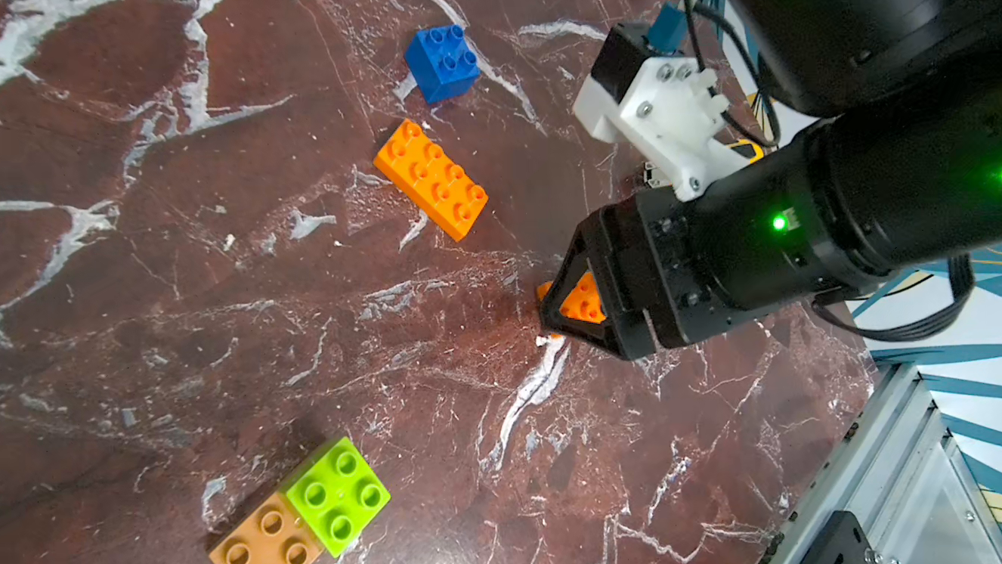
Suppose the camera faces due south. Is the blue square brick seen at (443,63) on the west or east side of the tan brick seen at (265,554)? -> west
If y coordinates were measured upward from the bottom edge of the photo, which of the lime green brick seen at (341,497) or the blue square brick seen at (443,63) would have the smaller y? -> the lime green brick
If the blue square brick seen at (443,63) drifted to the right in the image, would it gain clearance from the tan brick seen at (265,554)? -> yes
